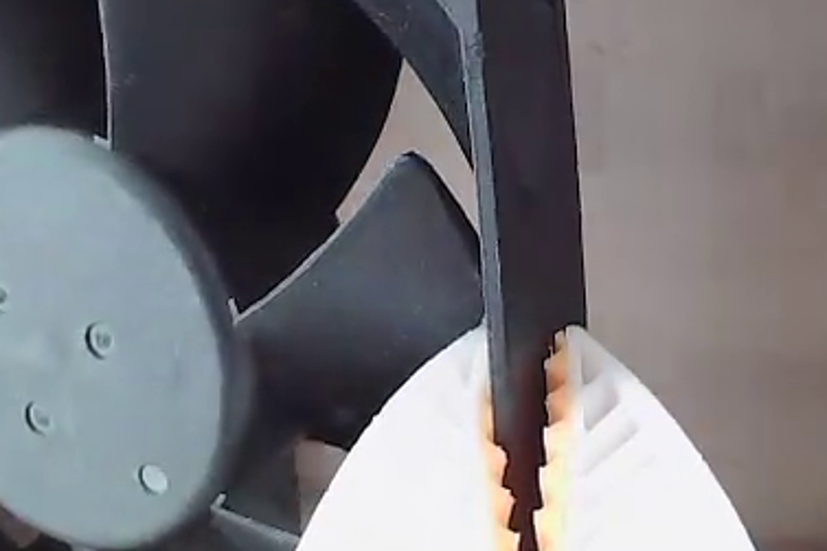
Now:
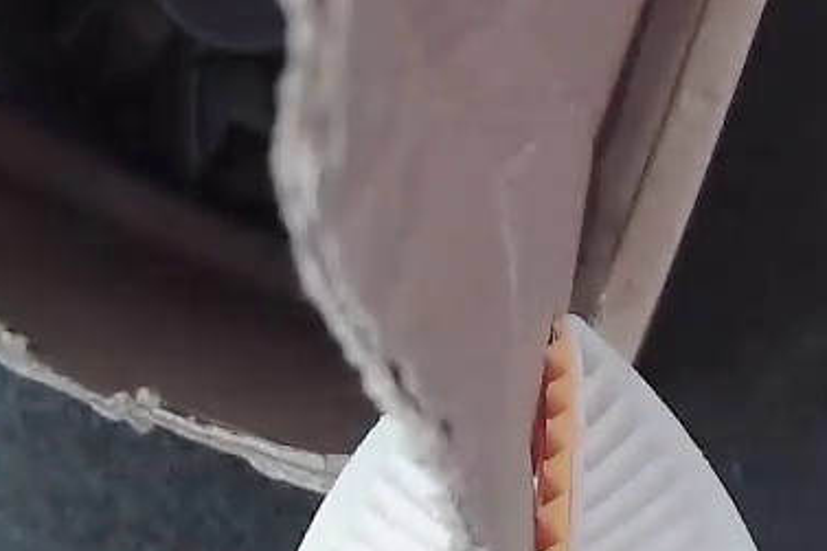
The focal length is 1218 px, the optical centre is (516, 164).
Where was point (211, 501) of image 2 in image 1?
out of view
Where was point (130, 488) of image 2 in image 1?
out of view
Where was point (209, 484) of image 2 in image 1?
out of view
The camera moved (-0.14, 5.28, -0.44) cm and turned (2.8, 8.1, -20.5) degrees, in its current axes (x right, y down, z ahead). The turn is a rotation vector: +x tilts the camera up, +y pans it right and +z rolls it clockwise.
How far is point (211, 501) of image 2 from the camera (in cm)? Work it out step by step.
Match in image 1: out of view, so can't triangulate
Estimated depth ≈ 22.0 cm
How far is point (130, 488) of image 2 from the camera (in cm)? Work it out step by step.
Match in image 1: out of view, so can't triangulate
Estimated depth ≈ 22.3 cm
